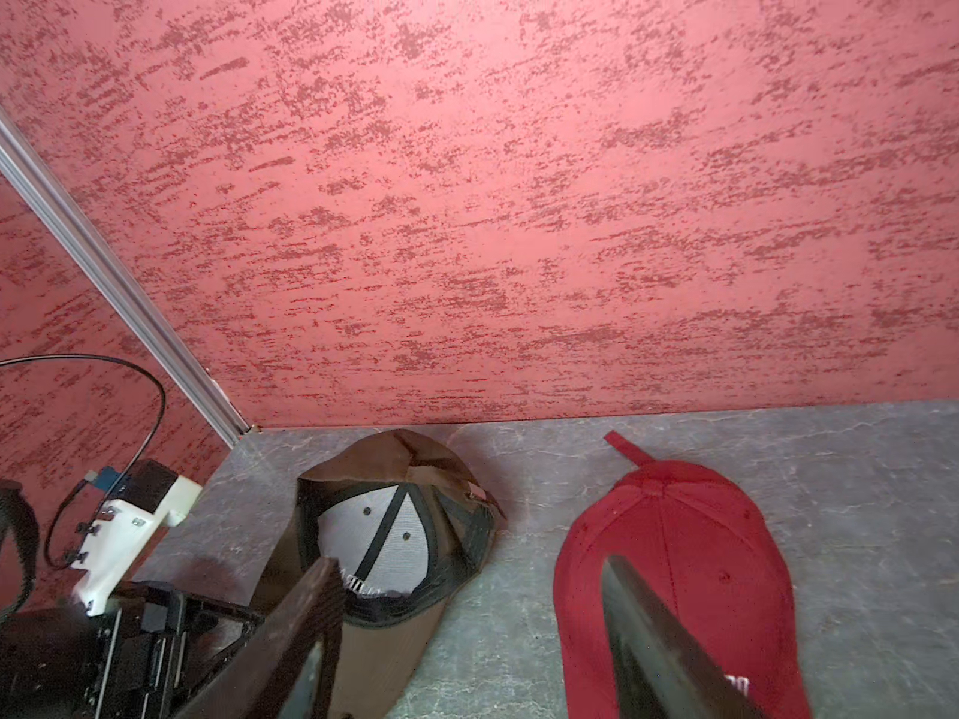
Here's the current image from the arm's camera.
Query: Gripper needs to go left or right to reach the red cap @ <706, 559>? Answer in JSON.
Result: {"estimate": "right"}
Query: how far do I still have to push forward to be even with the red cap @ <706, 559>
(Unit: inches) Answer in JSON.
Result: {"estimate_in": 5}
